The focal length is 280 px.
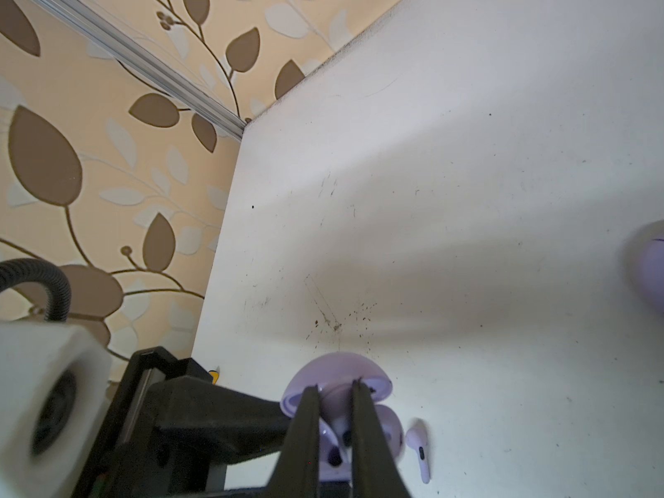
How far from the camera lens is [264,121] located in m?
0.609

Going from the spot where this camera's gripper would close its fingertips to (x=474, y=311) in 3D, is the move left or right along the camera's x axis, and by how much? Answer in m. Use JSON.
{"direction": "right", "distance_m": 0.113}

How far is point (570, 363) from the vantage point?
176 mm

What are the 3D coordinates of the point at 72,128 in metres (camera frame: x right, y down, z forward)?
(-0.454, -0.198, 0.488)

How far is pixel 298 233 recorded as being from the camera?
40.6 centimetres

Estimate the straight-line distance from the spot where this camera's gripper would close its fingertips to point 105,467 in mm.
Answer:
96

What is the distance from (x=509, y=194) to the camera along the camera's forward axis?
22.8 cm

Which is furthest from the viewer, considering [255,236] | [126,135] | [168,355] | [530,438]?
[126,135]

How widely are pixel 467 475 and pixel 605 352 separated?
116 mm

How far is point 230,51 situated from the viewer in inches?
21.68

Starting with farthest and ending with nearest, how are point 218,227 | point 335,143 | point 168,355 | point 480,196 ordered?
point 218,227, point 335,143, point 480,196, point 168,355

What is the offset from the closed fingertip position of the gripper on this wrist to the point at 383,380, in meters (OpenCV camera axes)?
(0.022, 0.003, 0.022)

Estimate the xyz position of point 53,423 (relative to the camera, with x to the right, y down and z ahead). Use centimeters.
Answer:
(-7.0, 4.1, 7.2)

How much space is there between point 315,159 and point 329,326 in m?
0.243

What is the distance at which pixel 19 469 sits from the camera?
0.196 ft

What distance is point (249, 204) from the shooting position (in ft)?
1.754

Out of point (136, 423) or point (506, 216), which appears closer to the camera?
point (136, 423)

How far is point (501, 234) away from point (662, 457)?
0.461 feet

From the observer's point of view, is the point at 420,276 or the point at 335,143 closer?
the point at 420,276

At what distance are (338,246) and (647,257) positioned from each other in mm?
253

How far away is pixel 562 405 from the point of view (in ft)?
0.569

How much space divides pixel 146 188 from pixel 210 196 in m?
0.131

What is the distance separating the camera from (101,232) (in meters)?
0.501

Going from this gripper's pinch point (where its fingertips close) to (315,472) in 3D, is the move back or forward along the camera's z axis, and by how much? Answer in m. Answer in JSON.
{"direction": "back", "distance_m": 0.025}

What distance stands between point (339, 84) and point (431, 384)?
42.3 centimetres

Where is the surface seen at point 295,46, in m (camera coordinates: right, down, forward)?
(-0.069, -0.361, 0.523)

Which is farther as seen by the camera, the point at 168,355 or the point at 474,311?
the point at 474,311
